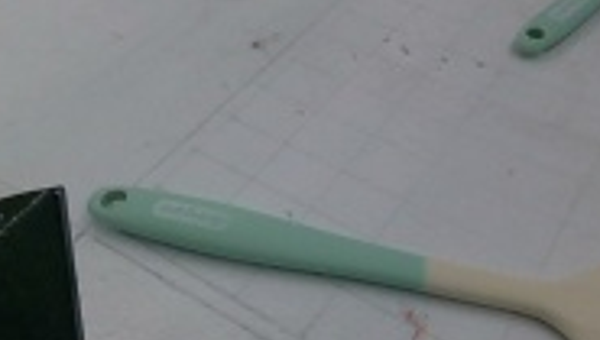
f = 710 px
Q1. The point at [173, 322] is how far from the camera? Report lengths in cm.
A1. 19.8cm from the camera.

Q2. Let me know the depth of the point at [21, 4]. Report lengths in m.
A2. The camera is 0.307m from the point at [21, 4].

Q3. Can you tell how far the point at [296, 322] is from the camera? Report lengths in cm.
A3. The point at [296, 322] sits about 19.7cm away.

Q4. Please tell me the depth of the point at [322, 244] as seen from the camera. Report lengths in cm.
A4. The camera is 21.0cm from the point at [322, 244].

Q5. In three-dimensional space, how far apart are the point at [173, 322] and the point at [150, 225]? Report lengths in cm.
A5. roughly 3.3cm

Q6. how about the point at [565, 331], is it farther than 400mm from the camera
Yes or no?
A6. no

